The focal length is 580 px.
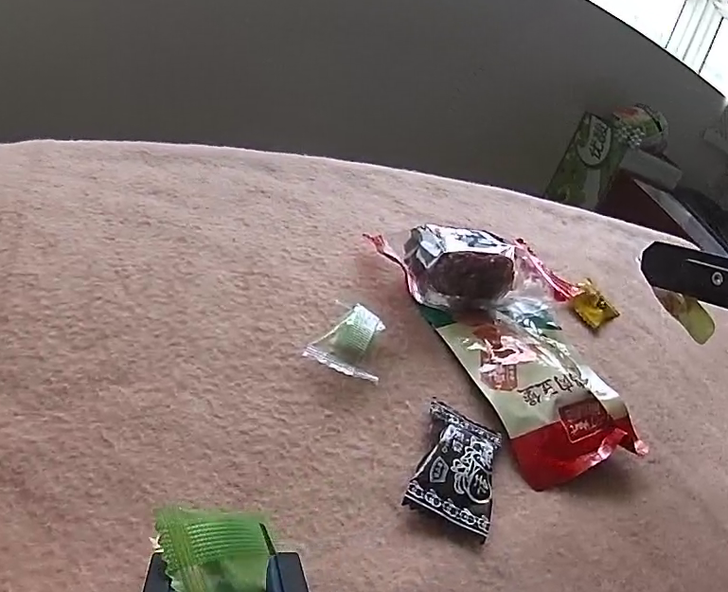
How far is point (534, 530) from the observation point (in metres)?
0.173

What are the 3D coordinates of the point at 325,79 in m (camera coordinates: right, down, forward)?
(-0.039, -0.295, 0.755)

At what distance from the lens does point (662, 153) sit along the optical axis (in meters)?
0.964

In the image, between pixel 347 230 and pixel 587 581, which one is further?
pixel 347 230

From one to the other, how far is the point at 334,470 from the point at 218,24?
25.22 inches

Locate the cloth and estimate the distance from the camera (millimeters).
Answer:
[66,360], 159 millimeters

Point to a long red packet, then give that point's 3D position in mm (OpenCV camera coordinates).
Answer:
[540, 387], at (68, 32, 216)

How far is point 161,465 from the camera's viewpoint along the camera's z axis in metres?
0.143

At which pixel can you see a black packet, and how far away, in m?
(453, 474), 0.169 m

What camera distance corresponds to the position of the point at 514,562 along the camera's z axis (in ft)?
0.522

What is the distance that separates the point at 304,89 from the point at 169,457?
0.688 m

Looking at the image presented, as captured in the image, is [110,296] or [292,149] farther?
[292,149]

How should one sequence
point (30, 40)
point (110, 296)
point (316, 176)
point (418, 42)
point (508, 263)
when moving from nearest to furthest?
1. point (110, 296)
2. point (508, 263)
3. point (316, 176)
4. point (30, 40)
5. point (418, 42)

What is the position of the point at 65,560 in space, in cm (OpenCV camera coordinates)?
(-6.7, 6.0, 11.0)

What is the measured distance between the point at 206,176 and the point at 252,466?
16.7cm

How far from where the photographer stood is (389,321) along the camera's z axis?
231 mm

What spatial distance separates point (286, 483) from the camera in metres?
0.154

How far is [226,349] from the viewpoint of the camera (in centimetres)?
18.6

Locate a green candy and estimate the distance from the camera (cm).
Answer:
(217,578), 9.9 cm

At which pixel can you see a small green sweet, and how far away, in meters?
(349,341), 0.201 meters

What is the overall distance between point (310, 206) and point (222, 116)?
0.511 meters

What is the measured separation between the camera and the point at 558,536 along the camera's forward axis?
0.174 metres

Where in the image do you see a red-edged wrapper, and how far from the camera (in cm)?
(463, 264), 23.8 cm
